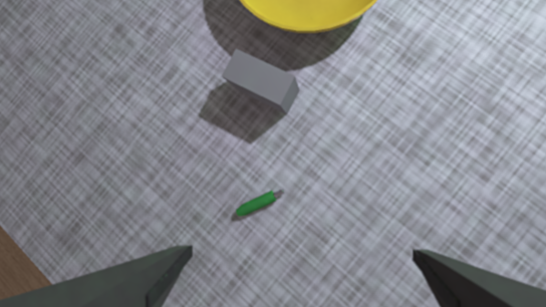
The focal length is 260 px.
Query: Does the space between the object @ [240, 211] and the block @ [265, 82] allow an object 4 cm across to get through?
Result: yes
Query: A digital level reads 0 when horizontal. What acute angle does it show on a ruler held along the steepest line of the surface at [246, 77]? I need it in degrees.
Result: 0°
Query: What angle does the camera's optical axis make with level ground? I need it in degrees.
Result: 79°
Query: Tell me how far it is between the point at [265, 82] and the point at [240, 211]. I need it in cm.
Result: 13 cm
